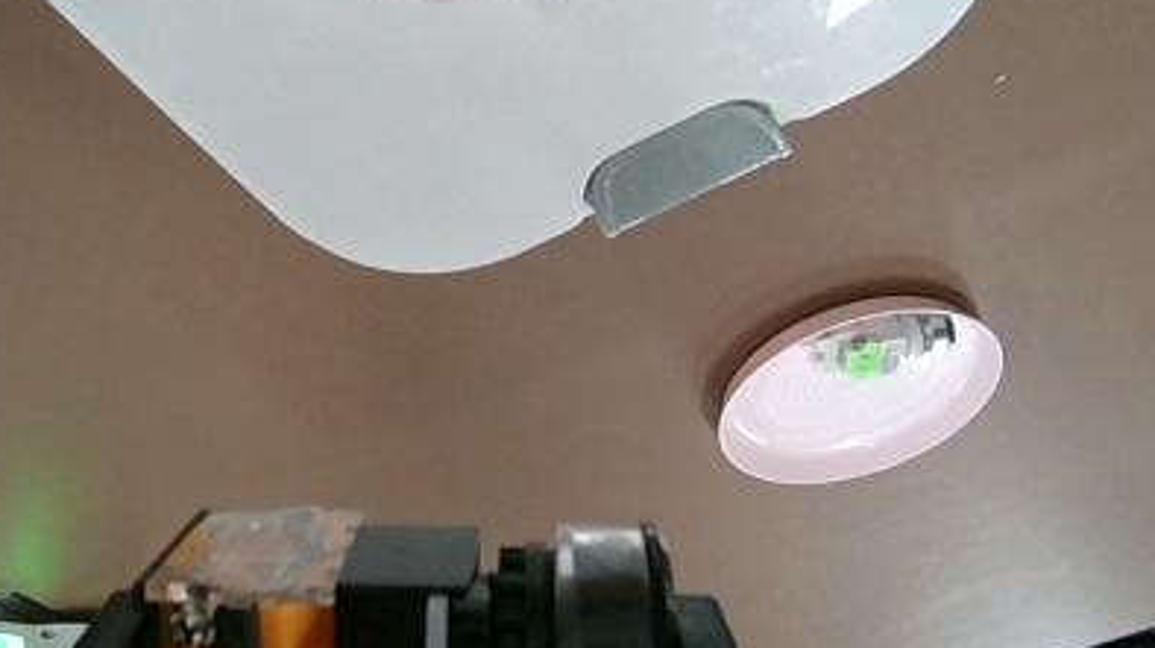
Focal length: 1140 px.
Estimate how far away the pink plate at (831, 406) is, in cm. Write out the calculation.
Actual size ≈ 18.0 cm
Edges: (720, 435), (998, 342)
Apparent size = √((998 - 720)² + (435 - 342)²) = 293 px
Distance from the camera = focal length · actual size / apparent size = 1140 · 18.0 / 293 = 70.0 cm
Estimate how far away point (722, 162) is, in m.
0.347
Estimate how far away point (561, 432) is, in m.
0.728
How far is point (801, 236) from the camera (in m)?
0.620
